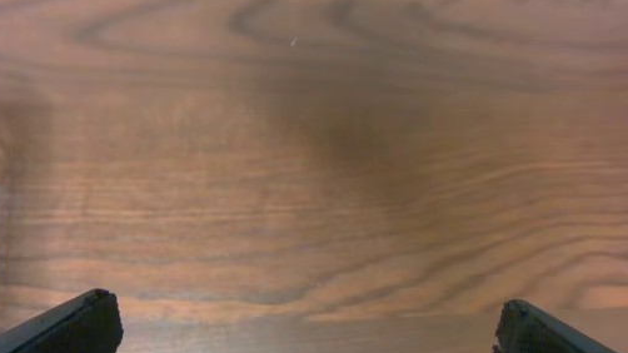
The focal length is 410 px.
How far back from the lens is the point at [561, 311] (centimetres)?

roughly 32.7 cm

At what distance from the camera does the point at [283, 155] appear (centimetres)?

roughly 34.0 cm

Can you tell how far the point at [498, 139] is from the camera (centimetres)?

roughly 36.2 cm

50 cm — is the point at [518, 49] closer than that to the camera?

yes

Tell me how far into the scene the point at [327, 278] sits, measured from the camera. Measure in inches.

roughly 12.5 in

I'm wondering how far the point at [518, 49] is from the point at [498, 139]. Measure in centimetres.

roughly 9.8 cm

